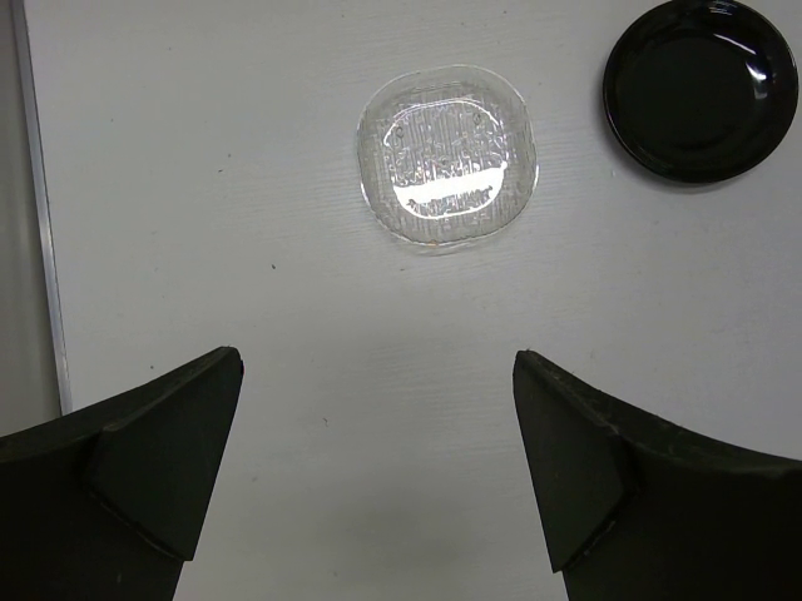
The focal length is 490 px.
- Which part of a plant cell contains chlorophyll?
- The chloroplasts
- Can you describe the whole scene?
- The camera looks down on a white surface with a few dark specks on it. A clear, rounded-square piece of plastic sits near the top middle, and a shiny round black dish is in the top right corner. Two dark gripper fingers reach in from the lower left and lower right, and a metallic-looking edge runs along the left side.
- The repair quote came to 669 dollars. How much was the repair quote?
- The repair quote was 669 dollars.
- Range to the black plate at (699, 87)?
- approx. 395 mm
- The black plate at (699, 87) - right of the hand or not?
- yes
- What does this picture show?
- It shows a white surface with a round black dish and a clear plastic dish or lid on it, seen from above between two dark gripper fingers.
